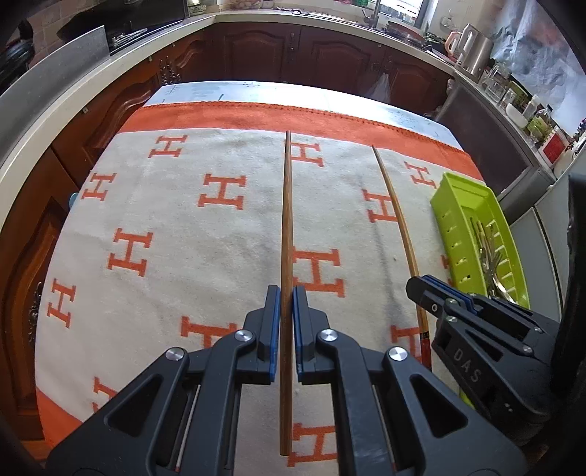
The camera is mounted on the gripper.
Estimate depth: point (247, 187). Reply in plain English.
I'd estimate 22.7 cm.

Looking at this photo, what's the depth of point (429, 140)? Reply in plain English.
33.8 cm or so.

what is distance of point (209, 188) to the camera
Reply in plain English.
It's roughly 22.1 cm from the lens.

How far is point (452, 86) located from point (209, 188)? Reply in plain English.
~115.8 cm

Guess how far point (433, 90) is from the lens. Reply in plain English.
It's roughly 75.7 cm from the lens.

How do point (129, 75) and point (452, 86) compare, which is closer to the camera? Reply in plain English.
Should be point (129, 75).

